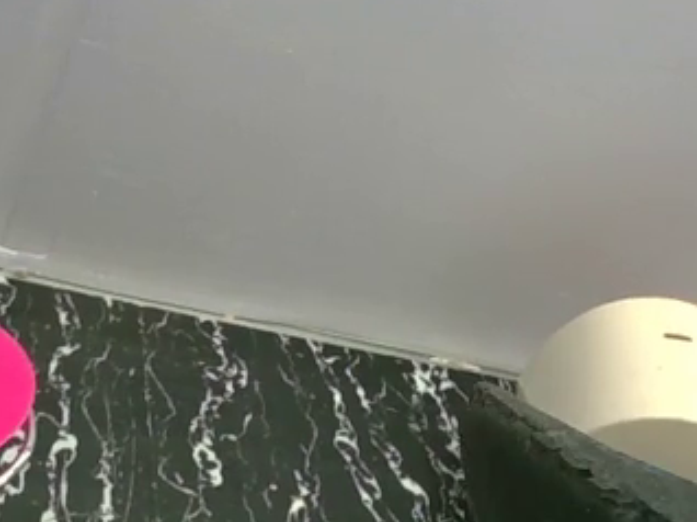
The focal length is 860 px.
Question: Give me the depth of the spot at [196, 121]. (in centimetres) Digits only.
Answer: 74.9

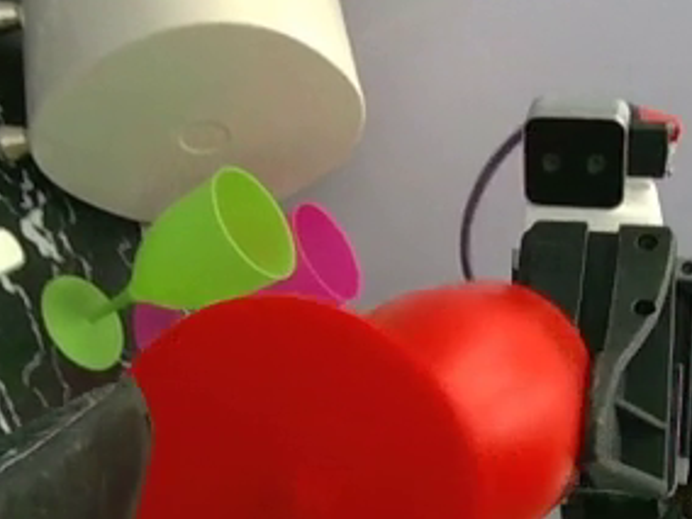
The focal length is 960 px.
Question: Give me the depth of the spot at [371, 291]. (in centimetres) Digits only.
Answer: 93.5

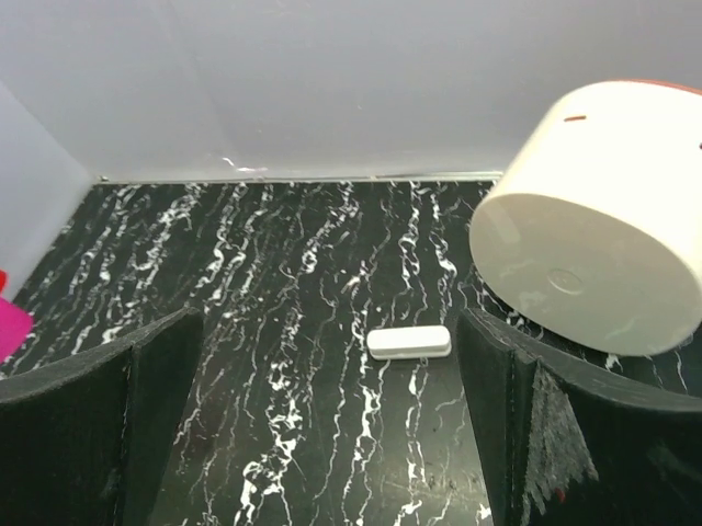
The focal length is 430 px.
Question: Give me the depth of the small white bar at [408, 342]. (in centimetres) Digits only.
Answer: 53.9

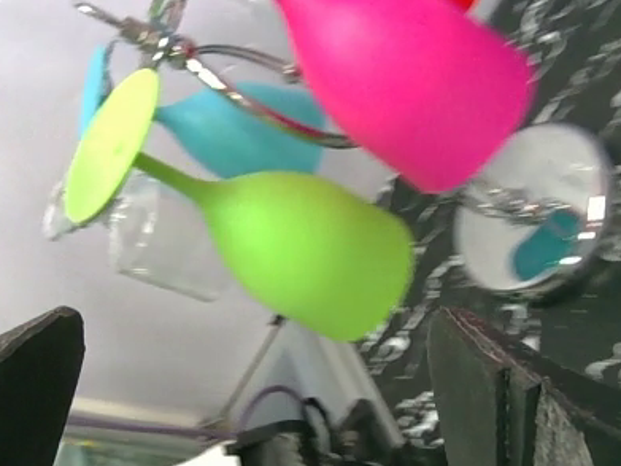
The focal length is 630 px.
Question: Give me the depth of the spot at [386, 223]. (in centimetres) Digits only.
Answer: 32.8

